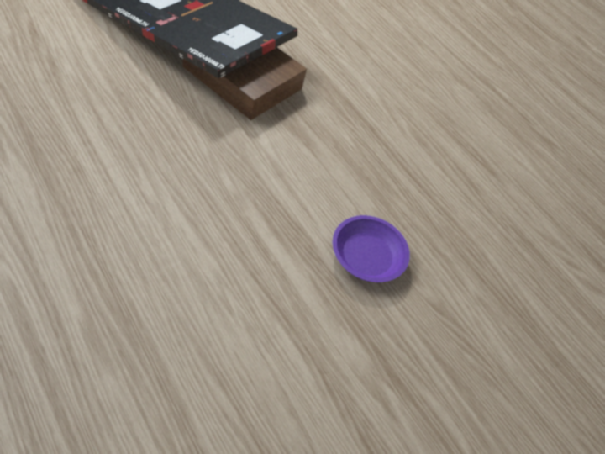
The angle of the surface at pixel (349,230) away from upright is 42 degrees.
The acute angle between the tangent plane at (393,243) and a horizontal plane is 47 degrees.
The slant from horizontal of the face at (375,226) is 51 degrees.
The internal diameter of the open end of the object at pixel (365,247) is 5.0 cm.
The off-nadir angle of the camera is 38 degrees.
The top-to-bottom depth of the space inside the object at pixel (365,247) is 0.8 cm.
